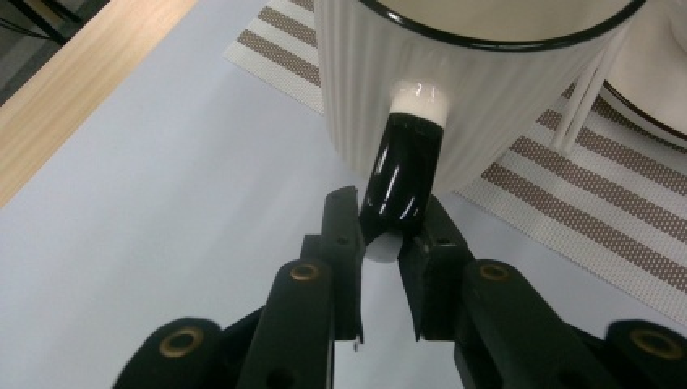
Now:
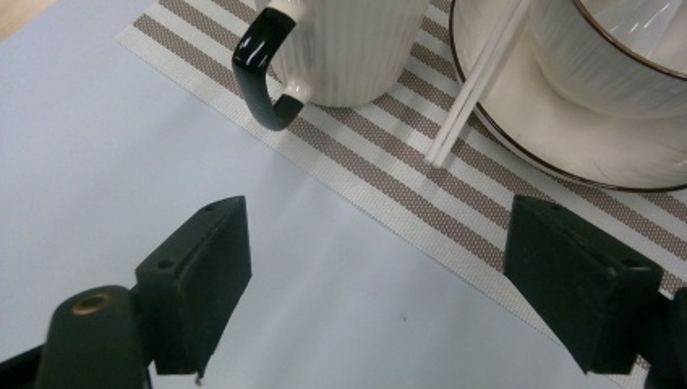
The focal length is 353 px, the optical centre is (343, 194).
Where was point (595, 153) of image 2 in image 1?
out of view
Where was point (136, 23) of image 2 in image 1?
[240, 38]
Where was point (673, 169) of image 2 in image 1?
out of view
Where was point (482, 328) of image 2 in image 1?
hidden
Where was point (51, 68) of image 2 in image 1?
[171, 88]
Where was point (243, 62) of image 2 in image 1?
moved
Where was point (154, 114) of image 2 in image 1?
[262, 121]
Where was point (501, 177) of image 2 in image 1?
[632, 163]
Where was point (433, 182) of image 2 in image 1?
[551, 172]
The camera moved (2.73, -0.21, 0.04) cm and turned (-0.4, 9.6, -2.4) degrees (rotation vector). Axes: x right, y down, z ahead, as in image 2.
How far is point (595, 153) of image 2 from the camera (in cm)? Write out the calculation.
In image 1: out of view, so can't triangulate
Depth by eye: about 20.5 cm
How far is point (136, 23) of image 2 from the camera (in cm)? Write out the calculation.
In image 1: (240, 38)
Lens distortion: small
With the camera's turn undone = (240, 38) rotated by (0.4, -9.6, 2.4) degrees = (179, 19)
Shift in x = 179 - 136 = 43 px
Pixels from centre = 179 - 343 = -164 px
Depth = (focal length * move right - pixels from centre * move ahead) / shift = (353 * 2.73 - (-164) * 0.04) / 43 = (963.69 - (-6.56)) / 43 = 970.25 / 43 = 22.6 cm
